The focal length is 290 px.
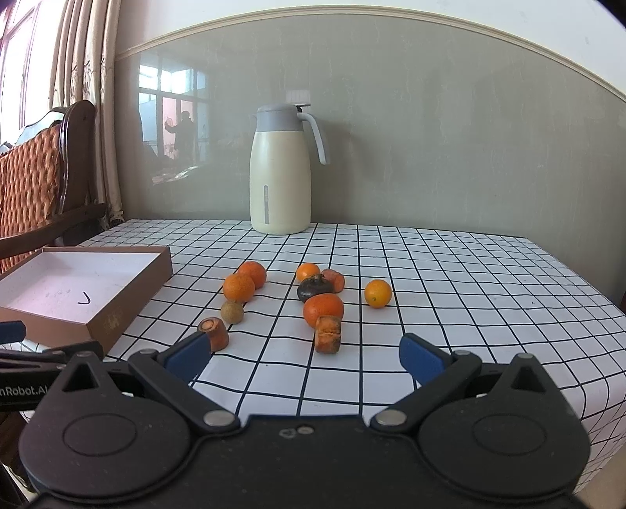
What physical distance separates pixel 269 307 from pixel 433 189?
0.512 metres

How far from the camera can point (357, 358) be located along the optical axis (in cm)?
26.2

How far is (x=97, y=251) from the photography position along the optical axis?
16.00 inches

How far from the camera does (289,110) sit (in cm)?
51.8

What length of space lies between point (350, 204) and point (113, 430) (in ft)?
2.246

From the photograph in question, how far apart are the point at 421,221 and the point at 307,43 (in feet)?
1.723

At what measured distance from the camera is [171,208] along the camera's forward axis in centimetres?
76.4

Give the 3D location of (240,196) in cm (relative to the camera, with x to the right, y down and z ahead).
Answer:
(-17.2, -17.9, 72.2)

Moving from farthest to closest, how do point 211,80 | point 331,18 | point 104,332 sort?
point 211,80 → point 331,18 → point 104,332

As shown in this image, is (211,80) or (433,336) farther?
(211,80)

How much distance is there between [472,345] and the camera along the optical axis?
0.266 metres

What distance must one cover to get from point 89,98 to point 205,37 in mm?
413

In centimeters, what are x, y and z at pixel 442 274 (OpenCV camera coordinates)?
(21.2, 1.3, 42.8)

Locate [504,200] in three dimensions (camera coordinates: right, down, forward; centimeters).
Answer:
(50.6, -16.8, 61.5)

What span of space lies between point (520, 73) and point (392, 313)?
73.0 centimetres

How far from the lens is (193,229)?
650 mm

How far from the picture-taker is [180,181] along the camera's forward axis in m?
0.731

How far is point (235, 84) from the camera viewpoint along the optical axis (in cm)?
61.7

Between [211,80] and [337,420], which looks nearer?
[337,420]

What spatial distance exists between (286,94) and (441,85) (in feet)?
1.228

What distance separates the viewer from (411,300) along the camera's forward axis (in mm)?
358

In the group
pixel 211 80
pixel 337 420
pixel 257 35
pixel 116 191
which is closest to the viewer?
pixel 337 420
